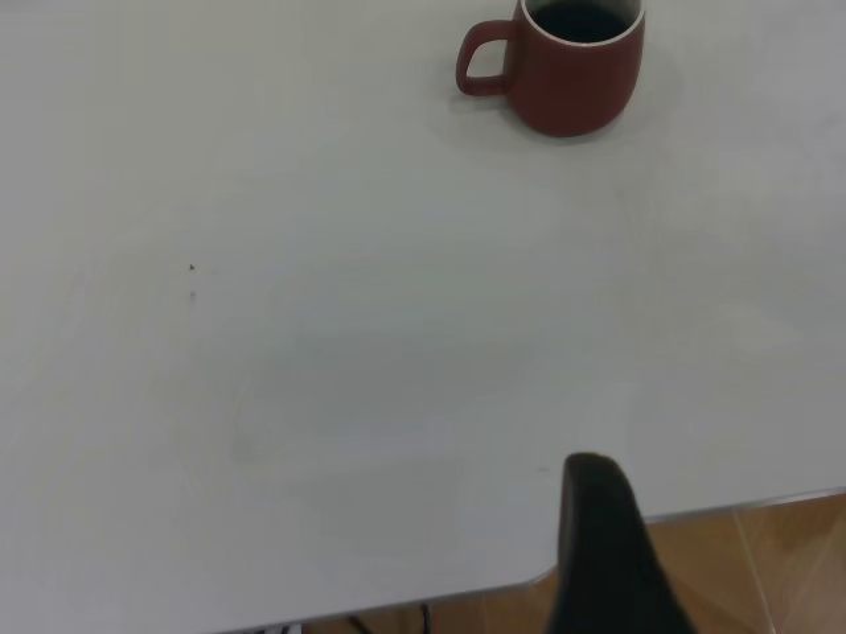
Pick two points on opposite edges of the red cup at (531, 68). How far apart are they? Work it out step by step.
Physical size ≈ 12.6 cm
Edge pixels: (456, 68), (639, 68)
Apparent size = 639 - 456 = 183 px
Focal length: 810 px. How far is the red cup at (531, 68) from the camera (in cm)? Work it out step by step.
Distance from the camera = focal length × physical size / apparent size = 810 × 12.6 / 183 = 55.8 cm
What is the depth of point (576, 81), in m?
0.524
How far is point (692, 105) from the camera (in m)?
0.590
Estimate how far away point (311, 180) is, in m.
0.570
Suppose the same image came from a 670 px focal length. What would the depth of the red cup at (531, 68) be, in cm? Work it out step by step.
Distance from the camera = focal length × physical size / apparent size = 670 × 12.6 / 183 = 46.1 cm
